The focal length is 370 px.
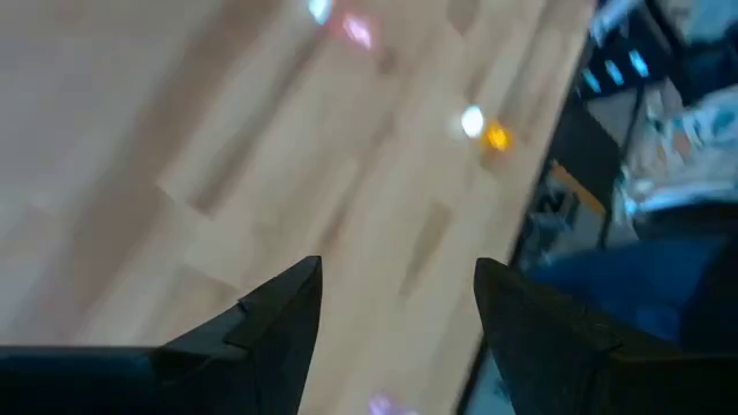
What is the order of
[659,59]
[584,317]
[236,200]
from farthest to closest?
1. [659,59]
2. [236,200]
3. [584,317]

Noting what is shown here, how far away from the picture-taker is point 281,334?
0.230 feet

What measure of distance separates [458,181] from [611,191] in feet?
6.648

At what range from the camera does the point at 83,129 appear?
256mm

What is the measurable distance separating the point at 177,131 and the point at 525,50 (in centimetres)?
43.6

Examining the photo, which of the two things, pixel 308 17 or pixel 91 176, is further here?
pixel 308 17

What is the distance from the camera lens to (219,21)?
0.302 m

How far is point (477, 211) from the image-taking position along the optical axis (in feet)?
1.436

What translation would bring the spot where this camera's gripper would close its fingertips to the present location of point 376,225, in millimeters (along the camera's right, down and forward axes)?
(-5, -5, 260)

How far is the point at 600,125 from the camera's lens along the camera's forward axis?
2036 mm

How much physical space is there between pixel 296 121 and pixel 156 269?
0.164m

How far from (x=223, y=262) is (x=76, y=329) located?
102mm

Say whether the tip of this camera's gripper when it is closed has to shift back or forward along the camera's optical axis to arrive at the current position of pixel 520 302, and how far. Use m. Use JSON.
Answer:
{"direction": "back", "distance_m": 0.029}

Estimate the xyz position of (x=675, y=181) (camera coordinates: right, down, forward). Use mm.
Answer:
(1722, -166, 2095)

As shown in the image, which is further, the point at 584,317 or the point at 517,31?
the point at 517,31

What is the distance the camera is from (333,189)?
0.348 meters

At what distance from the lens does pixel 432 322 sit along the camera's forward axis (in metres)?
0.400

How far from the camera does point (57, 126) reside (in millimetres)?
249

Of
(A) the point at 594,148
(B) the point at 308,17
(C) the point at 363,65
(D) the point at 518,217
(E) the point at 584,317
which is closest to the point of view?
(E) the point at 584,317

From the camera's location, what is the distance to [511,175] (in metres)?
0.468

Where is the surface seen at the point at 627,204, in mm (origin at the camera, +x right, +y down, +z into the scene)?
(1481, -36, 2139)

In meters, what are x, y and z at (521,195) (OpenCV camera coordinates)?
(0.192, -0.020, 0.476)

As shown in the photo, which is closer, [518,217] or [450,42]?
[450,42]

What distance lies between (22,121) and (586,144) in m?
2.178

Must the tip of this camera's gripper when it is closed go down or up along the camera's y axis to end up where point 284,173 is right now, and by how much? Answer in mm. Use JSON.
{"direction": "up", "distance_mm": 52}

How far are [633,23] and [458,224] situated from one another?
20.59 inches

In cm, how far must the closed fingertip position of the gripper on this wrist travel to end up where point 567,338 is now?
5.1
